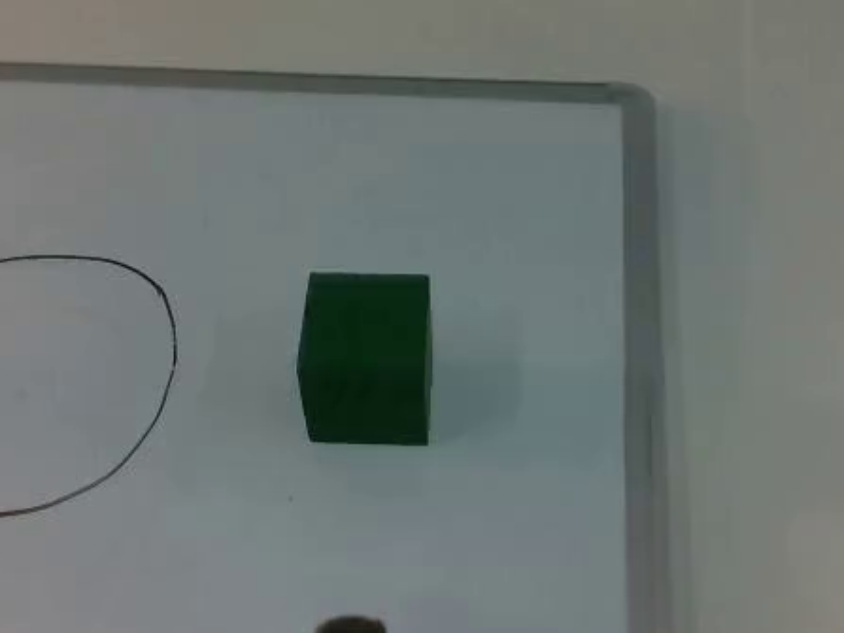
What distance is there between the green cube at pixel x=365, y=337 and the circle at pixel x=12, y=382, in millimetres? Just the number. 168
How much jaw opening does the green cube require, in millimetres? Just the number. 49
Could you estimate how far the green cube is from the camera, in millimetres? Just the number. 436
